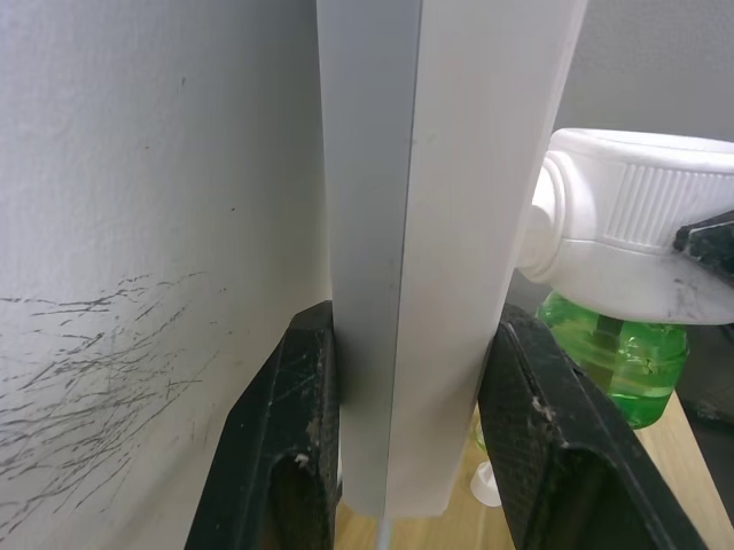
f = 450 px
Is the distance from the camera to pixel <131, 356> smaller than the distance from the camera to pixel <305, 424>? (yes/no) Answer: No
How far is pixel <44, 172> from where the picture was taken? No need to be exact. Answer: Approximately 7 centimetres.
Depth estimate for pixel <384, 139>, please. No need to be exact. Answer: Pixel <384, 139> sits about 6 centimetres away.
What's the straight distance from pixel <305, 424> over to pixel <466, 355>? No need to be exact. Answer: Approximately 3 centimetres.
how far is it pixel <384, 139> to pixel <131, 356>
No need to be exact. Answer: It's about 7 centimetres.
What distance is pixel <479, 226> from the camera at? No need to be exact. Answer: It's about 6 centimetres away.
